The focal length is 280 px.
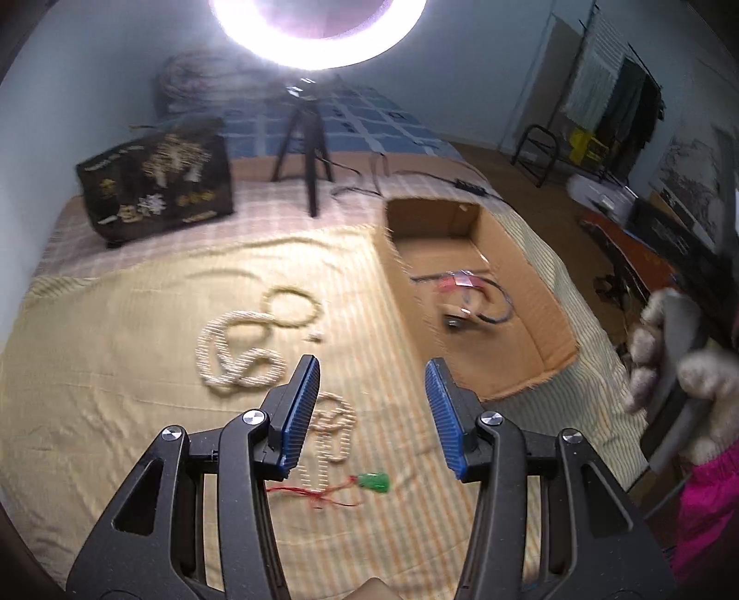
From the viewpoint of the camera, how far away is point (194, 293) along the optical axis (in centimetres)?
28.0

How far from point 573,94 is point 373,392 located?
209.6cm

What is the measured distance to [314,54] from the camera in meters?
0.263

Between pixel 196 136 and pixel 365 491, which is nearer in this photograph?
pixel 365 491

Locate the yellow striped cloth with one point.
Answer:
(115, 393)

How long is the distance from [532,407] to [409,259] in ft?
0.779

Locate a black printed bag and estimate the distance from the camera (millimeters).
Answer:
(156, 180), 281 millimeters

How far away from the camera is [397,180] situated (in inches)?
20.25

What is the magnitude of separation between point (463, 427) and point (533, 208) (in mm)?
1615

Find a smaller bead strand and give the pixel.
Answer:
(334, 424)

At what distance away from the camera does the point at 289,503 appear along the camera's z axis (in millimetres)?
175

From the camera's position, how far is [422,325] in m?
0.250

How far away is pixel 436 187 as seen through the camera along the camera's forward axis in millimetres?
526

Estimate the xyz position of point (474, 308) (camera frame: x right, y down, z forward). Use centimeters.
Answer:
(12.8, 2.1, 33.3)

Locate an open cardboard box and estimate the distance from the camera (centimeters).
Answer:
(429, 216), 38.2 centimeters

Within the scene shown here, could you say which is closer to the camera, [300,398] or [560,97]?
[300,398]

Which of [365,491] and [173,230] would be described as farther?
[173,230]

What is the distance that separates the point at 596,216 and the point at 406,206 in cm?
160.4

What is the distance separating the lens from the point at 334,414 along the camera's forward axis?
23.2cm

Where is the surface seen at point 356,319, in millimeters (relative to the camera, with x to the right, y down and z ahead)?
(-14, 29, 300)

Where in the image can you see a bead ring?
[290,306]

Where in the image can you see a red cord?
(353, 479)

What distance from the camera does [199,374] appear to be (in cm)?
22.8
